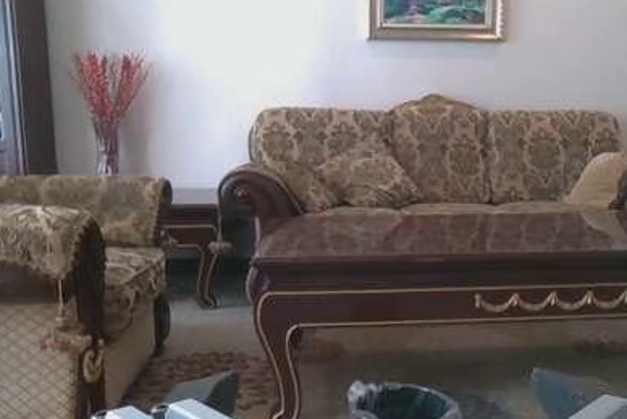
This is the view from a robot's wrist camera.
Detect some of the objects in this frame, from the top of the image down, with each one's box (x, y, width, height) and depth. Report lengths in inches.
- floral cushion: [388, 94, 102, 110], 137.6 in
- floral cushion: [486, 110, 135, 94], 138.1 in
- floral cushion: [317, 142, 105, 67], 127.6 in
- wooden side table: [163, 188, 68, 121], 114.9 in
- floral cushion: [103, 248, 63, 92], 71.9 in

